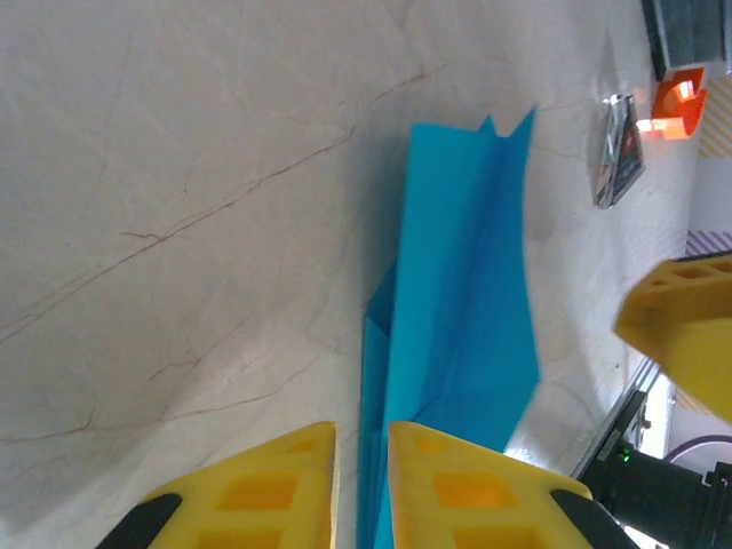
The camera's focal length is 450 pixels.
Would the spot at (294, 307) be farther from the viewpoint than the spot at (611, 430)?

no

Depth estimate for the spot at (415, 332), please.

Estimated at 14 centimetres.

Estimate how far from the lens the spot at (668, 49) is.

Maybe 31 centimetres.

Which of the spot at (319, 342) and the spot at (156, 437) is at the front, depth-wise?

The spot at (156, 437), it seems.

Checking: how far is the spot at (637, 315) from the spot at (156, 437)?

Best guess: 14 centimetres.

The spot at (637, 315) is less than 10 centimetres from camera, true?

no

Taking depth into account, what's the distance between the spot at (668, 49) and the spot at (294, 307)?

About 34 centimetres, straight-line.

